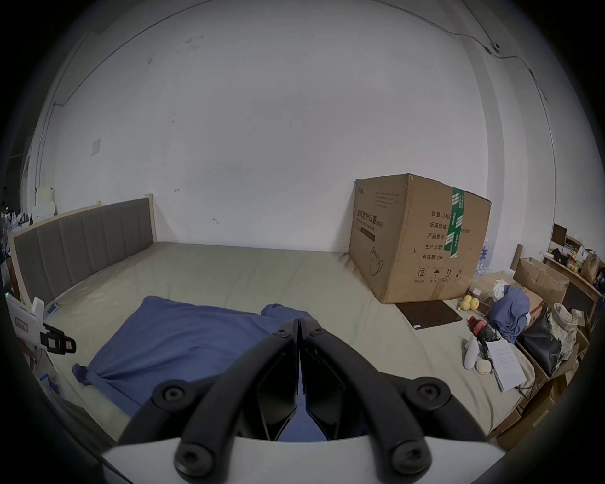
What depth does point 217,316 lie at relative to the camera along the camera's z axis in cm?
48.3

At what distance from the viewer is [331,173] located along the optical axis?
106.6 cm

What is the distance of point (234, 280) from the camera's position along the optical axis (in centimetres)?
72.3

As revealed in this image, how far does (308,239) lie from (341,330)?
29.78 inches

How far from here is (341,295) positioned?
685 mm

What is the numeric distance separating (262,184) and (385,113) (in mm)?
986

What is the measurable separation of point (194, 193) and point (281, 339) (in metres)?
1.295

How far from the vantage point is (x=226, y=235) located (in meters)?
1.164

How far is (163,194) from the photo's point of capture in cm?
105.3

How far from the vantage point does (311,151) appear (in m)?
1.022

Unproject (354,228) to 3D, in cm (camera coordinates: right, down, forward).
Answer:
(32.4, -8.8, 110.1)

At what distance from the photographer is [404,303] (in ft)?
2.062

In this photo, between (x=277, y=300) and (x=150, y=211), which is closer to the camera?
(x=277, y=300)

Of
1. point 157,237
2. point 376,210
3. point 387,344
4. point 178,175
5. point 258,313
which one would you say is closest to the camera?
point 387,344

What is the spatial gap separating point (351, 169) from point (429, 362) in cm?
107.6

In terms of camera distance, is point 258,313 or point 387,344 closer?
point 387,344

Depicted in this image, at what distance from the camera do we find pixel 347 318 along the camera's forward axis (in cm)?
54.6

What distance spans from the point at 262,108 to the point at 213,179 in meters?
0.568

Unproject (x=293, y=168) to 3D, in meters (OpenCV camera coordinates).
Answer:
(-0.055, -0.460, 1.052)

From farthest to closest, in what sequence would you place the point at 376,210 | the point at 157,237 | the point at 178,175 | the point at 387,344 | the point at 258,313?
the point at 157,237, the point at 178,175, the point at 376,210, the point at 258,313, the point at 387,344

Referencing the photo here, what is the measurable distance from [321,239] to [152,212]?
1.327 metres

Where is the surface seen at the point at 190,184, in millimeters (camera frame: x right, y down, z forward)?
(-782, -404, 1049)

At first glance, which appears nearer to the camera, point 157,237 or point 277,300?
point 277,300
